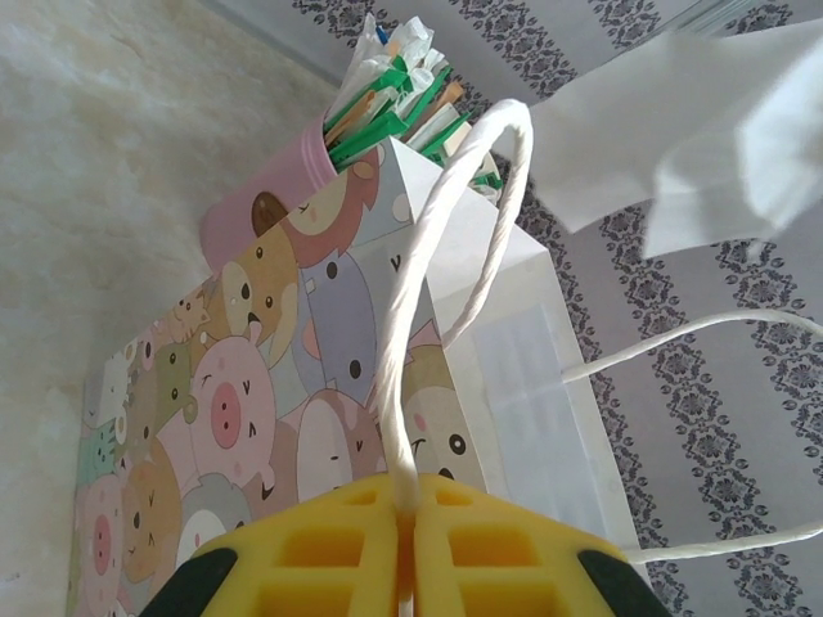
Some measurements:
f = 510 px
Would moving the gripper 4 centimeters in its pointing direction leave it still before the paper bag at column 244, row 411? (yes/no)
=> Yes
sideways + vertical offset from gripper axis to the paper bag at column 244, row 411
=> Go 6.1 centimeters to the left and 4.5 centimeters down.
